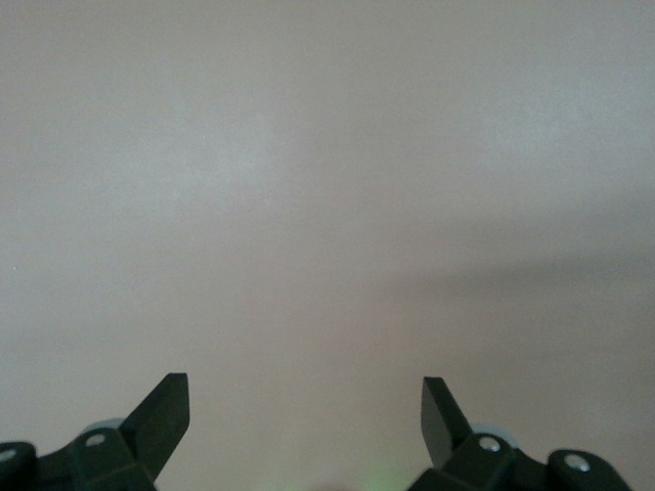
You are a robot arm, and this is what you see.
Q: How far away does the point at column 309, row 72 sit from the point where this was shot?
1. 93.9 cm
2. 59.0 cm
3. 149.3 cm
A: 2. 59.0 cm
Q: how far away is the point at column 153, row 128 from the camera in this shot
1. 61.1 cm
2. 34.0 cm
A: 1. 61.1 cm
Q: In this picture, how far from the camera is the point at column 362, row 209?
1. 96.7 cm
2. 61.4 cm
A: 2. 61.4 cm
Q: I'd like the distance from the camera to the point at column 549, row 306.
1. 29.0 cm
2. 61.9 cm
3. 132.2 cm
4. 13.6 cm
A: 2. 61.9 cm
